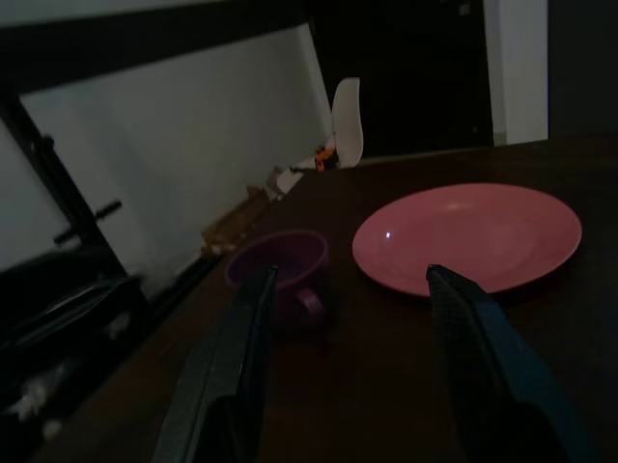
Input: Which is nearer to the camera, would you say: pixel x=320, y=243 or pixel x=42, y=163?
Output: pixel x=320, y=243
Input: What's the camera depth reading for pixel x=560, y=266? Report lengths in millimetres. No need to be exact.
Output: 310 mm
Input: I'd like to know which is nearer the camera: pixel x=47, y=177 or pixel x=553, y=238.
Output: pixel x=553, y=238
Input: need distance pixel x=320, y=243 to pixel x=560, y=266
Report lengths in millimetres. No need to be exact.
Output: 195 mm
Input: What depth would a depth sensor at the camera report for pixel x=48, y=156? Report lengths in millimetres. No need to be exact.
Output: 1165 mm
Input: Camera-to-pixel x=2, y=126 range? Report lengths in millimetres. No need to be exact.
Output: 1113 mm
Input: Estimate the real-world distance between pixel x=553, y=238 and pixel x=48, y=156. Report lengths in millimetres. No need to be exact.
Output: 1311 mm
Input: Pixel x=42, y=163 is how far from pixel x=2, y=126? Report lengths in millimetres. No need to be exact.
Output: 136 mm
